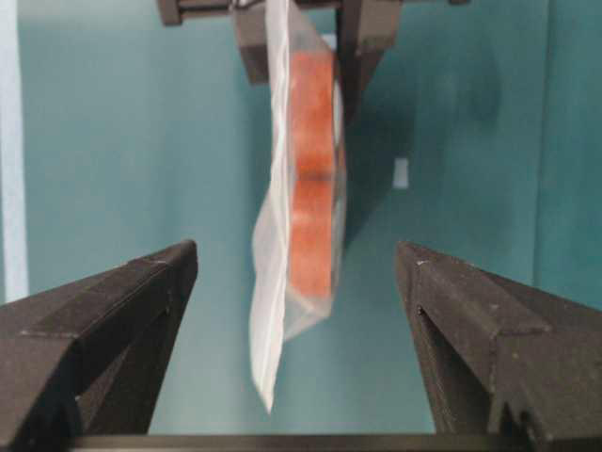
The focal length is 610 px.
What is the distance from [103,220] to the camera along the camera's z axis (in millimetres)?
415

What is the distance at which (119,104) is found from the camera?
403 mm

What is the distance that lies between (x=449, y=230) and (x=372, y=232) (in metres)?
0.049

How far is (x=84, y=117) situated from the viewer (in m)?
0.407

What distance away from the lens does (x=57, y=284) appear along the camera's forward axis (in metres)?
0.424

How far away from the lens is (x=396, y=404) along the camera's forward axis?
0.413 meters

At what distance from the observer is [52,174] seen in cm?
41.4

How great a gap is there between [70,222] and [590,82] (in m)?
0.350

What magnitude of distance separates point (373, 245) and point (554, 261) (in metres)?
0.116

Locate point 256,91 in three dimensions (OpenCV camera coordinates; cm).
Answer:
(-2.6, -9.2, 39.4)

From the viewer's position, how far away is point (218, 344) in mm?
419

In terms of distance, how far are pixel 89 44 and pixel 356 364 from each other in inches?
10.85

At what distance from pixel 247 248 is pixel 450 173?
0.140 metres

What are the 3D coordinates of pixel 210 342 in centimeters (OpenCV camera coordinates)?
(-6.0, 7.4, 41.9)

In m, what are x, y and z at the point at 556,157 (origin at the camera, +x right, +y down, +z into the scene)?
(0.164, -0.049, 0.387)

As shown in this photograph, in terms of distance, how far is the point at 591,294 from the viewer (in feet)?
1.299

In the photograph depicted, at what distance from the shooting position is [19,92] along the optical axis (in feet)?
1.338

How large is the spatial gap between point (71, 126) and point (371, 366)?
10.12 inches
